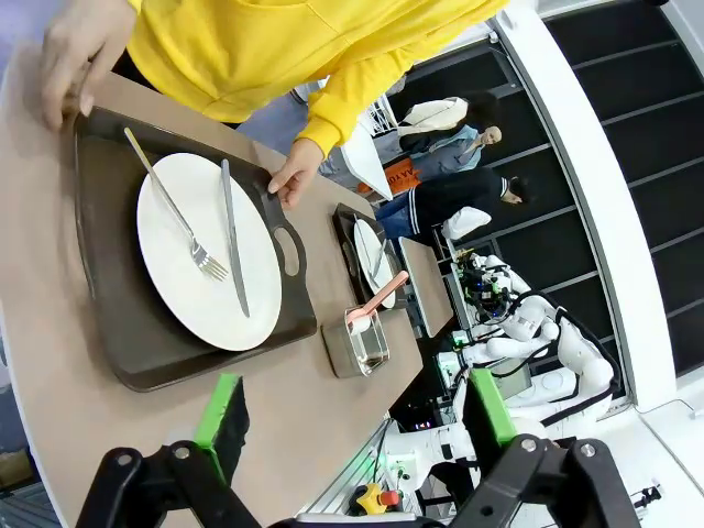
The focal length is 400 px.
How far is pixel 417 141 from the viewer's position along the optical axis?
315.2 cm

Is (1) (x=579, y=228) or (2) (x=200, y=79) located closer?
(2) (x=200, y=79)

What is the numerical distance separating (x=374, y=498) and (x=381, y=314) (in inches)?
18.68

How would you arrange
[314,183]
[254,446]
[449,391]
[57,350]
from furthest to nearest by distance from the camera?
[449,391], [314,183], [254,446], [57,350]

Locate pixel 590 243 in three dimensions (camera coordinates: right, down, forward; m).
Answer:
(2.810, -0.311, 4.119)

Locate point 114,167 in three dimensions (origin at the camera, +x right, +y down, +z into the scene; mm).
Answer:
(-256, -111, 371)

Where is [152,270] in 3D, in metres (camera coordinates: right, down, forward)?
(-0.197, 0.000, 0.363)

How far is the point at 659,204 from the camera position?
11.191 ft

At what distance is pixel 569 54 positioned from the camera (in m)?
3.71

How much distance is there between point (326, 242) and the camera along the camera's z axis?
0.87 meters

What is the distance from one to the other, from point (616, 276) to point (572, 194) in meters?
1.14

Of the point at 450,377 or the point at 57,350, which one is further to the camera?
the point at 450,377

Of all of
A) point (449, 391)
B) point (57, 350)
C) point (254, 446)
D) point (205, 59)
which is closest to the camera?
point (57, 350)

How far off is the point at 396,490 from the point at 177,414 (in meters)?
0.88

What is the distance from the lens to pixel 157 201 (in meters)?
0.41

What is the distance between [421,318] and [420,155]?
179.1cm

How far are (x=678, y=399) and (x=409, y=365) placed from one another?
4.03m

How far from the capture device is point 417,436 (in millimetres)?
1120

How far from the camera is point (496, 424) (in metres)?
0.11

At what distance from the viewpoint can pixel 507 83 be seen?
4.48 m

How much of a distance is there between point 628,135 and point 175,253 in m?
4.75

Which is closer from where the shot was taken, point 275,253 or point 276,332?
point 276,332

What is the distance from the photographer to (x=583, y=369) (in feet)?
3.30
